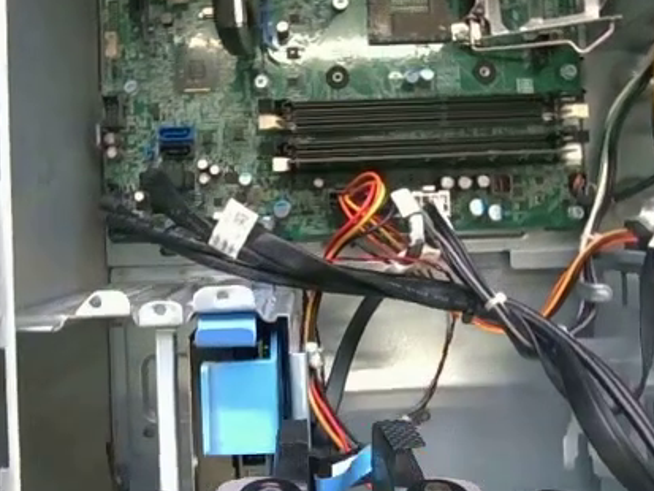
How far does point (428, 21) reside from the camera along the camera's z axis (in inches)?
12.40

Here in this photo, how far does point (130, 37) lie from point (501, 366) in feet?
0.85

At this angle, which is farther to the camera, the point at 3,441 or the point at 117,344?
the point at 117,344

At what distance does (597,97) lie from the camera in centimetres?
33.0

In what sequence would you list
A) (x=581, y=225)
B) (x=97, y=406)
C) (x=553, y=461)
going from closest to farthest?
(x=97, y=406) → (x=581, y=225) → (x=553, y=461)

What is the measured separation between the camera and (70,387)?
270 mm

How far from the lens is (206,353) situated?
181mm

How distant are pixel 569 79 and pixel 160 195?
0.694 ft

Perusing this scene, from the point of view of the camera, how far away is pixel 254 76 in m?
0.31

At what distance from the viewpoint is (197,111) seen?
313 millimetres

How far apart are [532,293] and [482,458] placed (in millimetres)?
92

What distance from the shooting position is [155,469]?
0.33 metres

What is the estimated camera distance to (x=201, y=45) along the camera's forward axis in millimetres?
312

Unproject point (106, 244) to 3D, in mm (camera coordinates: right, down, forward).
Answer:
(-115, -1, 324)

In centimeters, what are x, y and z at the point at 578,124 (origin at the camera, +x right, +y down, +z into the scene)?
(12.4, -6.0, 31.1)

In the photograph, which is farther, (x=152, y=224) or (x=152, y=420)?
(x=152, y=420)

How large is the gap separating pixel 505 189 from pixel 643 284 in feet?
0.27

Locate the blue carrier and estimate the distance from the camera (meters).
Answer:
(236,374), 0.177 meters
